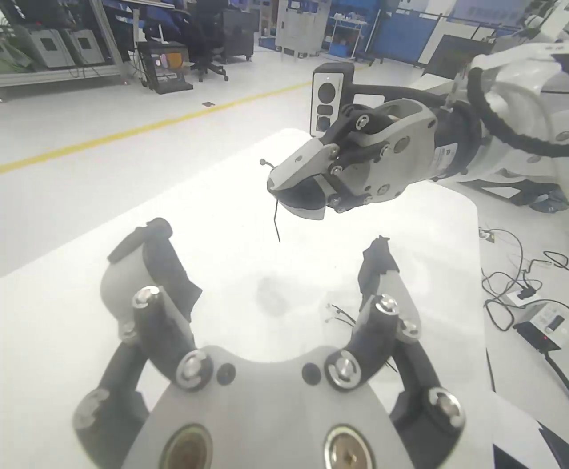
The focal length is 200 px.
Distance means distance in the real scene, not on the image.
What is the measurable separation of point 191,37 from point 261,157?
321.0cm

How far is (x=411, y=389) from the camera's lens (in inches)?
2.72

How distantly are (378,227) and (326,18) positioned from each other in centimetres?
575.5

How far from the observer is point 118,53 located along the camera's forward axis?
2194 millimetres

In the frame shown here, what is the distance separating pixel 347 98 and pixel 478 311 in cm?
38.2

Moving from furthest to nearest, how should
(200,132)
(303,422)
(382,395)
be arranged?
(200,132) > (382,395) > (303,422)

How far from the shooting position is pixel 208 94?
2.48 metres

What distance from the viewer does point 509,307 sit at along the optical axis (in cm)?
109.5

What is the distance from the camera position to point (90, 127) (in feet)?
5.55

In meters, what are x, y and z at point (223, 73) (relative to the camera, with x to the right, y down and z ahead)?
(-0.728, -2.302, 2.875)

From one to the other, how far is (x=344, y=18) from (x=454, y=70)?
3.45m

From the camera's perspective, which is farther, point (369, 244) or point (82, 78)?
point (82, 78)

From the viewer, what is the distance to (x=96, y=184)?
1.28 m

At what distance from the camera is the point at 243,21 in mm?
3296

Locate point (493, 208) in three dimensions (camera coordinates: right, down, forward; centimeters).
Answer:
(185.0, -20.5, 167.2)

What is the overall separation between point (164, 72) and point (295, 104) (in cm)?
159.3

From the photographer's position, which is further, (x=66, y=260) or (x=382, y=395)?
(x=66, y=260)

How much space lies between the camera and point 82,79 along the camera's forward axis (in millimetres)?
2284

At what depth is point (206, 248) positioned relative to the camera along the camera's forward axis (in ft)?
1.14

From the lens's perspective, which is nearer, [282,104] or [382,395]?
[382,395]

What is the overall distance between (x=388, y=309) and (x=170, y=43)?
329.0 cm

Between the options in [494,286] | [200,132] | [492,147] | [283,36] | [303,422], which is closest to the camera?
[303,422]

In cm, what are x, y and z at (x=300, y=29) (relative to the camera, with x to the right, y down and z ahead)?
(53.6, -403.5, 392.9)
